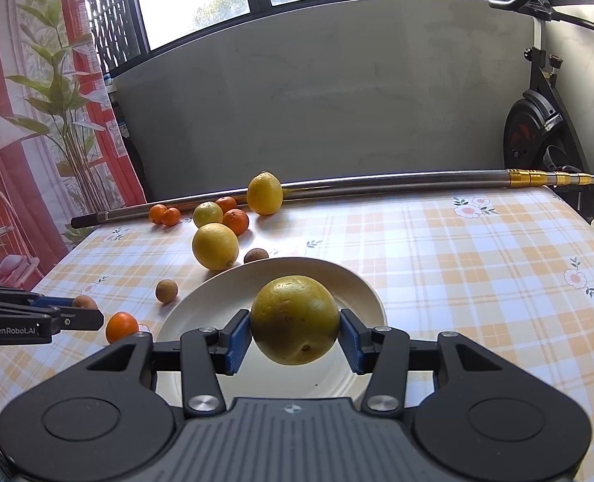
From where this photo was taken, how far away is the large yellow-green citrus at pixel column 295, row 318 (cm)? The estimated depth of the large yellow-green citrus at pixel column 295, row 318 from the camera is 11.7 centimetres.
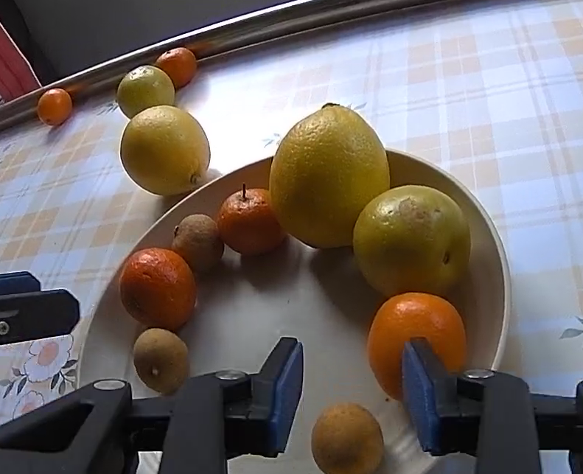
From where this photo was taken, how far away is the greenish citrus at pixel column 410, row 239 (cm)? The estimated depth of the greenish citrus at pixel column 410, row 239 from the camera is 19.8 centimetres.
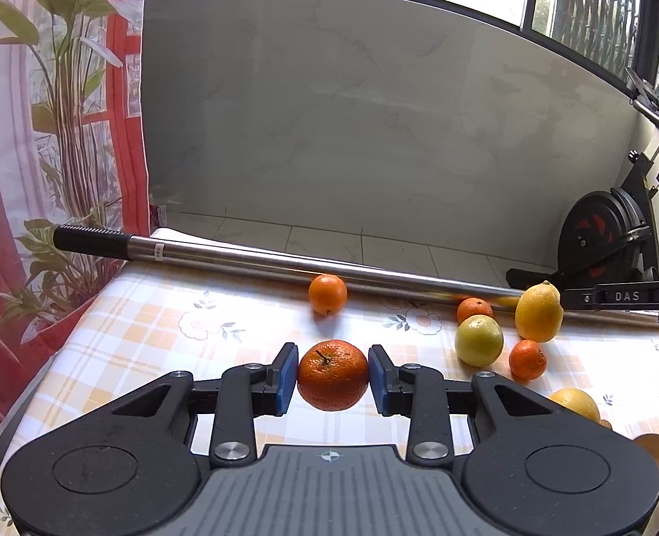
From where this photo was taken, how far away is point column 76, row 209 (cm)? The estimated depth of point column 76, row 209 from the camera is 52.4 centimetres.
